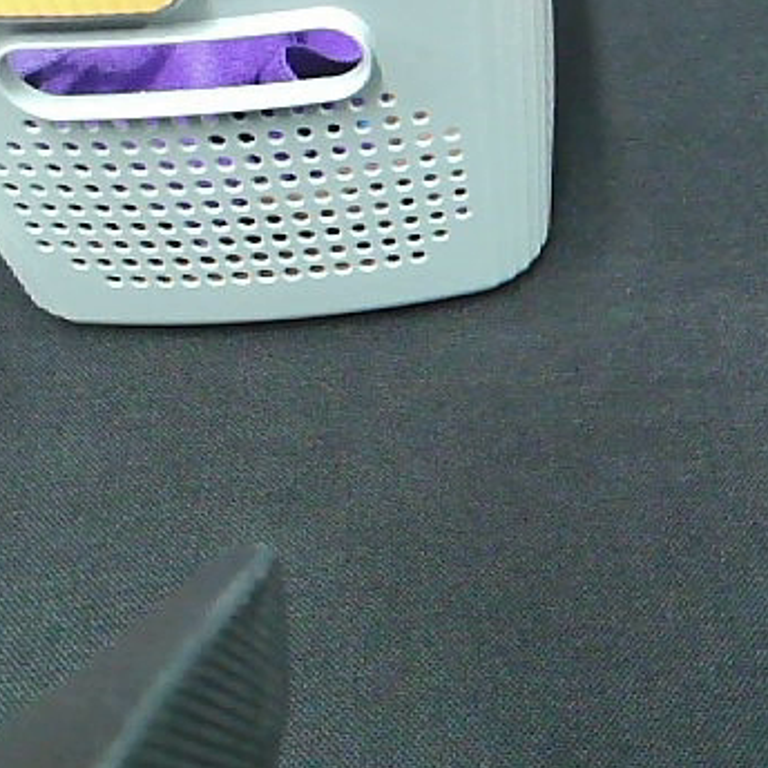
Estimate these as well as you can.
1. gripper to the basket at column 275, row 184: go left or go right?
For alignment with the basket at column 275, row 184, the direction of travel is left.
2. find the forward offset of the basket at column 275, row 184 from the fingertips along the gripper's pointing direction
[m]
Along where the gripper points, the separation between its tips and the basket at column 275, row 184 is 0.291 metres.
